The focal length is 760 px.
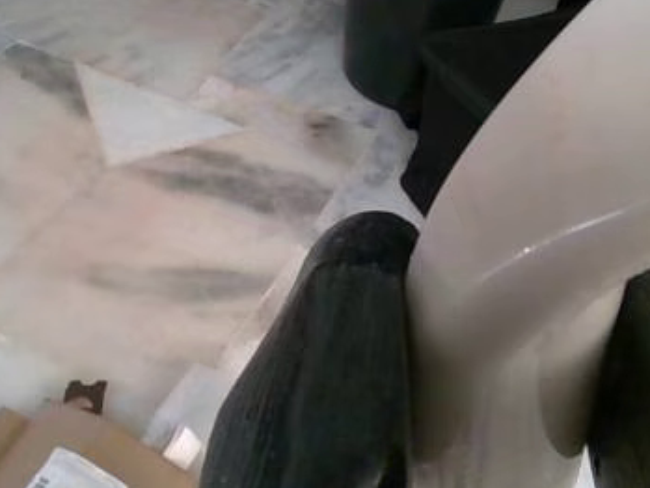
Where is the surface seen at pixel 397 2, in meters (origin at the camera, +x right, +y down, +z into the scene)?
(0.107, -0.351, 1.078)

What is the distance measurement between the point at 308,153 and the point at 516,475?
107.7 cm

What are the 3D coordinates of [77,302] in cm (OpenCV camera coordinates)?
(-30.1, 7.1, 93.9)

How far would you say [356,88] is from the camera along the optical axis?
1.25 m

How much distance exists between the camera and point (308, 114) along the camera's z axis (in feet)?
3.94

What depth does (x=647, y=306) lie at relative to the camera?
0.214ft

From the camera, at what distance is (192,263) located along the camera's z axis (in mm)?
991

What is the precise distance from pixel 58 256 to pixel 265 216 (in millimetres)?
273

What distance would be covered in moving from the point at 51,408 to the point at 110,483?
12.1cm

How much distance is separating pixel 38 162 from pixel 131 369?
37.1cm

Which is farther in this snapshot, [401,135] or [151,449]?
[401,135]

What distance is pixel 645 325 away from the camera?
64 millimetres

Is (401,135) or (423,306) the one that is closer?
(423,306)

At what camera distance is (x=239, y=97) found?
47.71 inches

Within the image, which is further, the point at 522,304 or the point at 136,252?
the point at 136,252

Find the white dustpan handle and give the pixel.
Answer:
(643,136)

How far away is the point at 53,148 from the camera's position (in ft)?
3.62

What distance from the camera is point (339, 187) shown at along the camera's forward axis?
43.50 inches
